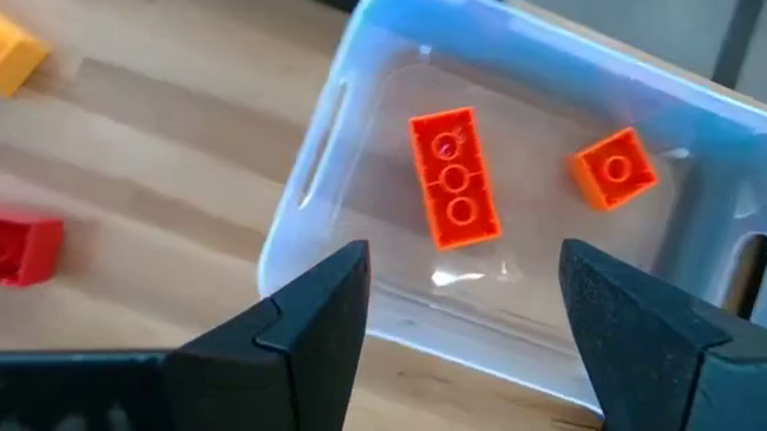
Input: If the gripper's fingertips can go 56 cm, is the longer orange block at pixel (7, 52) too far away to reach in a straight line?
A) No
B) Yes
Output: A
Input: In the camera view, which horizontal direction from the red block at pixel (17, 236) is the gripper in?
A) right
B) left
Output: A
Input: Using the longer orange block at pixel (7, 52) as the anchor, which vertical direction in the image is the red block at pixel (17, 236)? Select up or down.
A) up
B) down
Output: B
